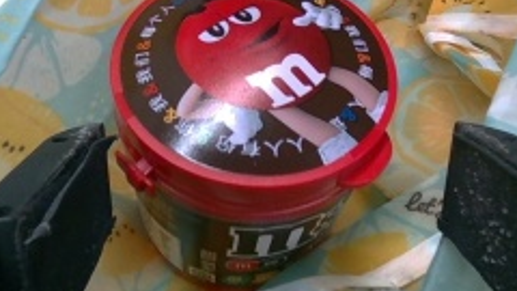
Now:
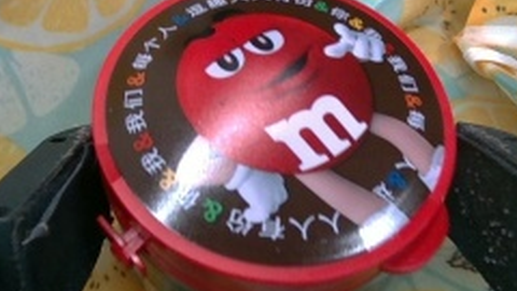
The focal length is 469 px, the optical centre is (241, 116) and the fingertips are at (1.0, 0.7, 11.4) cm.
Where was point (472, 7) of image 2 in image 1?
out of view
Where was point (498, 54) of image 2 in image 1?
[453, 37]
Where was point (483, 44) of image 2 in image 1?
[442, 29]
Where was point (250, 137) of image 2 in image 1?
[233, 84]
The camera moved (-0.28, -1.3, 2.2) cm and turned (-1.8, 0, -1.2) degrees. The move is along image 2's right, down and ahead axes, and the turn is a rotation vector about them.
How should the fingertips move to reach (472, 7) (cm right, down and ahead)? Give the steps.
Same point in image 1: out of view, so can't triangulate
Depth by eye ≈ 16.4 cm
Right of the camera = (x - centre x) × depth / focal length = (472 - 241) × 16.4 / 469 = 8.1 cm
Down from the camera = (y - centre y) × depth / focal length = (7 - 116) × 16.4 / 469 = -3.8 cm
From the fingertips = (right, down, depth) - fingertips = (8.1, -3.8, 16.4) - (1.0, 0.7, 11.4) = (7.1, -4.5, 5.0) cm
Between the fingers? no
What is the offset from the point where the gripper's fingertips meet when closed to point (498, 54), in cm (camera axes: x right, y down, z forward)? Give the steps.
Same point in image 1: (453, 37)
Lens distortion: small
Without the rotation = (453, 37) rotated by (1.8, 0, 1.2) degrees = (456, 26)
Disparity in x = 456 - 498 = -42 px
Pixels from centre = 456 - 241 = 215 px
Depth = (focal length × move right - pixels from centre × move ahead) / disparity = (469 × (-0.28) - 215 × 2.2) / (-42) = (-131.32 - 473) / (-42) = -604.32 / (-42) = 14.4 cm
Right of the camera = (x - centre x) × depth / focal length = (498 - 241) × 14.4 / 469 = 7.9 cm
Down from the camera = (y - centre y) × depth / focal length = (54 - 116) × 14.4 / 469 = -1.9 cm
From the fingertips = (right, down, depth) - fingertips = (7.9, -1.9, 14.4) - (1.0, 0.7, 11.4) = (6.9, -2.6, 3.0) cm
Between the fingers? no
